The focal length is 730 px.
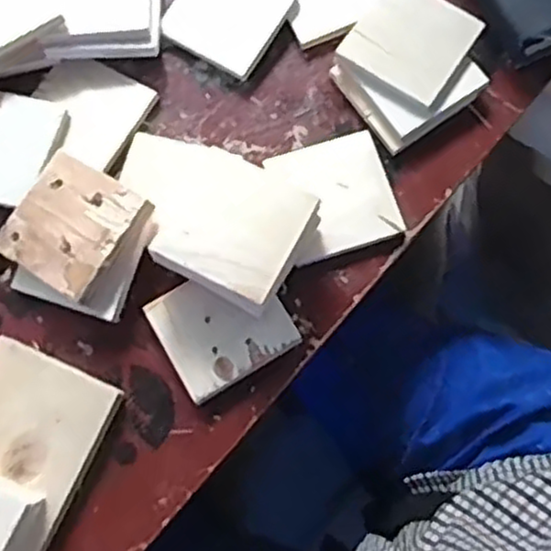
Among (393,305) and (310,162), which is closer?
(310,162)

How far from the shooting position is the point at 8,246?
0.551 m

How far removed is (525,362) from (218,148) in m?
0.314

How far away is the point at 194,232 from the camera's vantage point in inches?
20.32

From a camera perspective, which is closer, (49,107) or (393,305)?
(49,107)

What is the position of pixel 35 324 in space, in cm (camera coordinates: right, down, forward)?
(-18.3, 3.6, 57.0)

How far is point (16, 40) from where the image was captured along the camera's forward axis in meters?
0.583

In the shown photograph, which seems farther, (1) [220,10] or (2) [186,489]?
(1) [220,10]

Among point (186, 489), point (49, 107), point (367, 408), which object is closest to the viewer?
point (186, 489)

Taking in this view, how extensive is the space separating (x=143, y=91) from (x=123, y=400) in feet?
0.815

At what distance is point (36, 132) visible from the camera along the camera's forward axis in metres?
0.584

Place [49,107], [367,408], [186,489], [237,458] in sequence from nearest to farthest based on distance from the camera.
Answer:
[186,489]
[49,107]
[367,408]
[237,458]

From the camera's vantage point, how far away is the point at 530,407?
0.582 meters

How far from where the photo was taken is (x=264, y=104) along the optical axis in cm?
60.1

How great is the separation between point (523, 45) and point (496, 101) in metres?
0.049

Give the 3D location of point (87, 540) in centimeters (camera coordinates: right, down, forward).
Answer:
(-13.1, 18.4, 52.9)

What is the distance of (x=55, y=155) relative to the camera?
0.564 meters

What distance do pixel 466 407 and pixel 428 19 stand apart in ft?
1.055

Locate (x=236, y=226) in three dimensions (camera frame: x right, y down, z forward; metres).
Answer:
(-0.027, -0.035, 0.519)

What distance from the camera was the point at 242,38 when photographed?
0.604 metres

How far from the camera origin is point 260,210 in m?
0.523

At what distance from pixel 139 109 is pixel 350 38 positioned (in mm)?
182

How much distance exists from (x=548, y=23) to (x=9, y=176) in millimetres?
448
